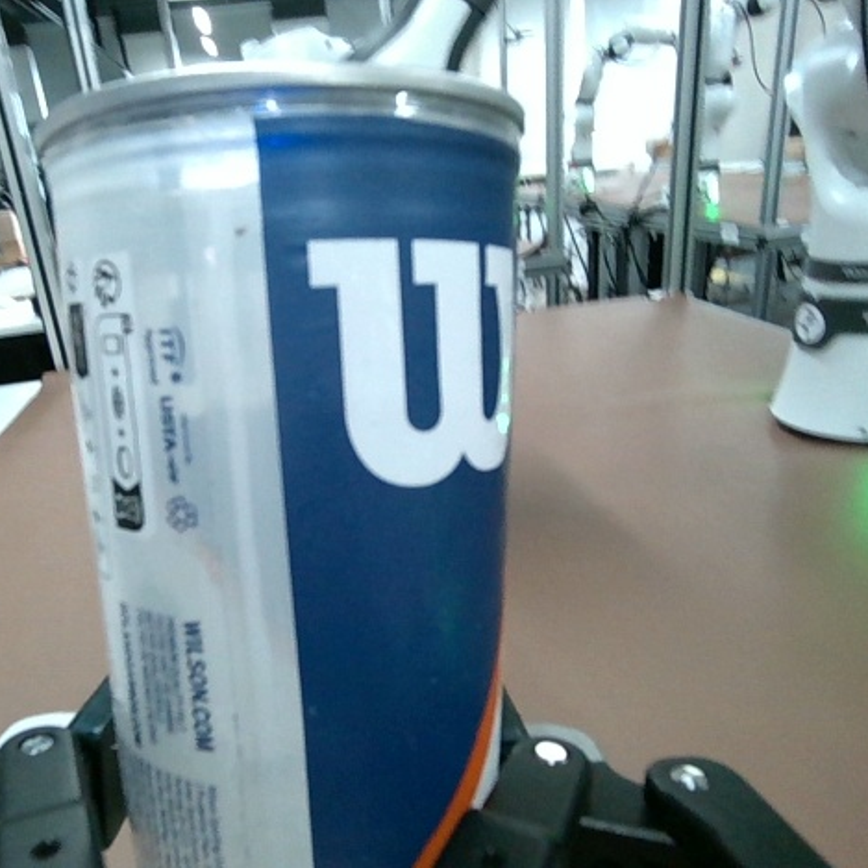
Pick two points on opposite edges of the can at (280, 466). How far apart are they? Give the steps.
True size ≈ 5.8 cm
Opposite edges: (84, 466), (504, 466)
Apparent size = 504 - 84 = 420 px
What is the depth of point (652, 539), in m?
0.602
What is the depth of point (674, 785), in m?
0.103
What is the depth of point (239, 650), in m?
0.094
